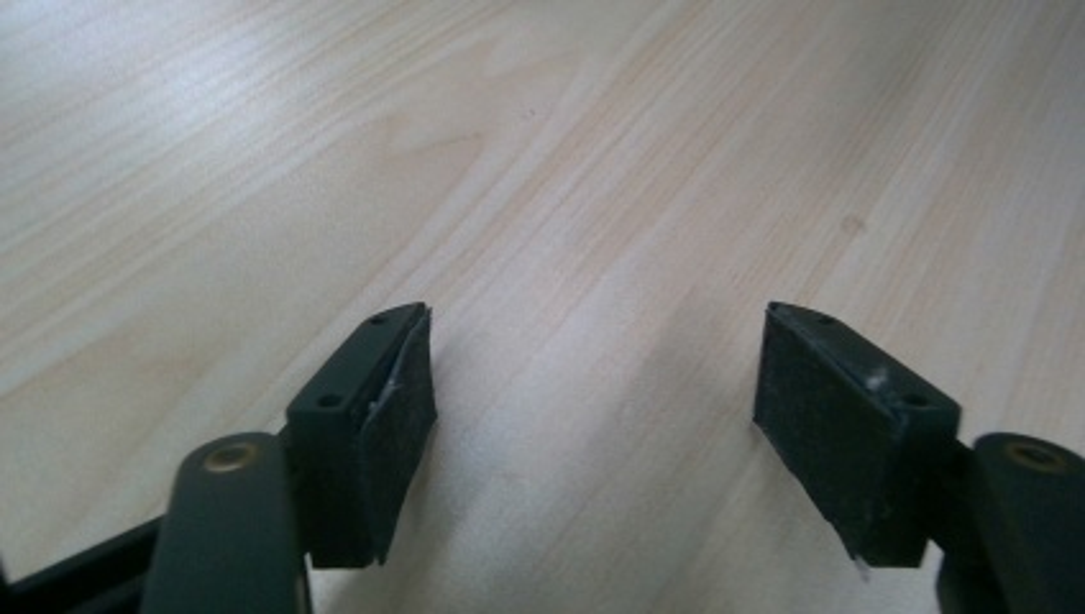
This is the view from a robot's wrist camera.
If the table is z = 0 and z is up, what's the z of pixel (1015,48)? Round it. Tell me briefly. Measured up from the table, pixel (1015,48) is at 0.00m.
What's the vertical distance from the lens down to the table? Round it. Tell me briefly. The lens's height over the table is 0.11m.
